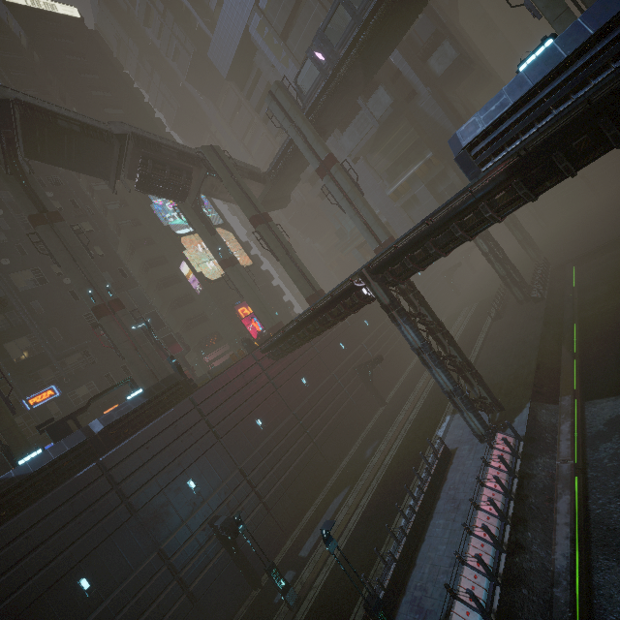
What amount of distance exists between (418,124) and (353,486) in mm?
36193

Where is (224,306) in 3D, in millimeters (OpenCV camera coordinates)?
(-10544, -417, 38125)

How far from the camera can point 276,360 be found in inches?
1057

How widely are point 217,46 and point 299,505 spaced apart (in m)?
62.6

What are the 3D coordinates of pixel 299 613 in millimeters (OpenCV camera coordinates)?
(-499, 14894, 15203)

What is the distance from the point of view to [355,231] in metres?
46.1

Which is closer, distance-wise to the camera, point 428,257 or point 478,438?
point 428,257

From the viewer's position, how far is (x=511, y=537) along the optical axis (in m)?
12.2

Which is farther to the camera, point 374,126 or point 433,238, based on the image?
point 374,126

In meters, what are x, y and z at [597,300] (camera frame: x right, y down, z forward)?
(23.70, -0.76, 25.58)

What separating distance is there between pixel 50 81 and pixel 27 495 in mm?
49595

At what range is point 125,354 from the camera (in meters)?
24.5

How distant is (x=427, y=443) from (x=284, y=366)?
12536mm

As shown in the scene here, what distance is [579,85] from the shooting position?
31.4 ft

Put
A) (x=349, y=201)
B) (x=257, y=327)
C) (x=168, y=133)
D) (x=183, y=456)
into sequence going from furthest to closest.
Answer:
(x=168, y=133) → (x=257, y=327) → (x=349, y=201) → (x=183, y=456)

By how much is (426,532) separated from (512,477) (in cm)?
478

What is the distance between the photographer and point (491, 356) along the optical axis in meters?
26.2

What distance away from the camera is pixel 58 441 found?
1950cm

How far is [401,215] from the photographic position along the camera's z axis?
3922cm

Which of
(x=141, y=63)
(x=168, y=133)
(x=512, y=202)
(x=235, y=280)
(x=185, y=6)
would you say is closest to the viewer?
(x=512, y=202)

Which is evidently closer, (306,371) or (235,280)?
(306,371)

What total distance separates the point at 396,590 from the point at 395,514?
430 centimetres

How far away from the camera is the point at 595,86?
8.97 meters
